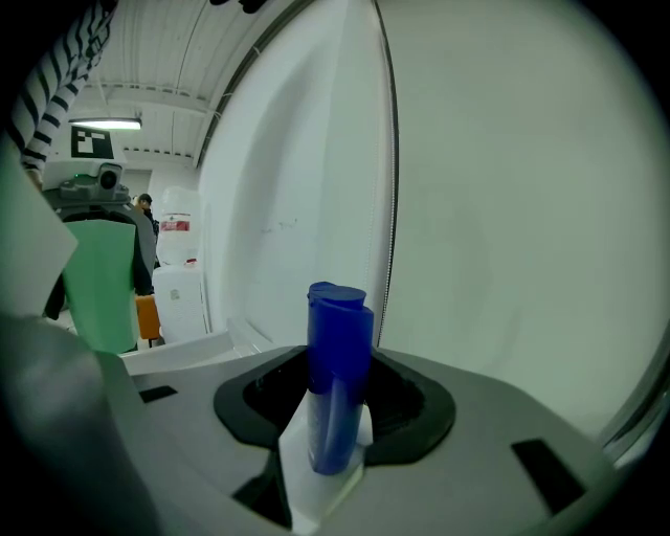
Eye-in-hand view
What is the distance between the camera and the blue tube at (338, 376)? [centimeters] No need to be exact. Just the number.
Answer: 7
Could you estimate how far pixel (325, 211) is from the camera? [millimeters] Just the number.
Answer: 178
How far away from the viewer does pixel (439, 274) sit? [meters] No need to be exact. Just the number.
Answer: 0.23
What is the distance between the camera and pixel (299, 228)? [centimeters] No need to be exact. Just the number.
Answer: 20
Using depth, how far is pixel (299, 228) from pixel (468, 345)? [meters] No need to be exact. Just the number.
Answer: 0.31
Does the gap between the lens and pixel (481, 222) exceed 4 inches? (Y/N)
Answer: Y
